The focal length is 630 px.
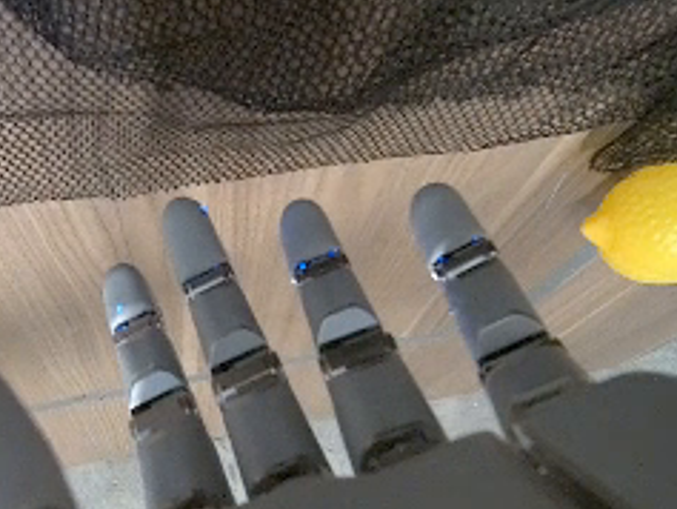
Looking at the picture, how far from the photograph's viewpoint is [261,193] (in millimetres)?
278

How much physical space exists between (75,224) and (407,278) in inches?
8.00

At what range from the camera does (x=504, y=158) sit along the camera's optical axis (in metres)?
0.306

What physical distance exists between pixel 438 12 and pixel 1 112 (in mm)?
141

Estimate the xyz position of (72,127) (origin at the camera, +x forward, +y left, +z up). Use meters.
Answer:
(0.210, 0.092, 0.041)

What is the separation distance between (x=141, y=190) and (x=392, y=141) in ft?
0.324

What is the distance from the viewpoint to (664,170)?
1.099 ft

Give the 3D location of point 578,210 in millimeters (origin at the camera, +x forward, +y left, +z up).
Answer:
(369, -113, 18)

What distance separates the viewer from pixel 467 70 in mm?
242

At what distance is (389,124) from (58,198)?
0.131m

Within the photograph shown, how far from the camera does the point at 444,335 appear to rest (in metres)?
0.498

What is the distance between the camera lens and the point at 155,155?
23.4 centimetres

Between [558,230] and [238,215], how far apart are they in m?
0.180

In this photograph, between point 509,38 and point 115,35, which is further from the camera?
point 509,38

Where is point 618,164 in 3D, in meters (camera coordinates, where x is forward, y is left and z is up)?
(0.330, -0.115, 0.034)

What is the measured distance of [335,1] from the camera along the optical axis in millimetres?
199

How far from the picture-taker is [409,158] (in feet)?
0.941

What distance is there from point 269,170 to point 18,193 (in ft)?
0.329

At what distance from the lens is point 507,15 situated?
0.225 m
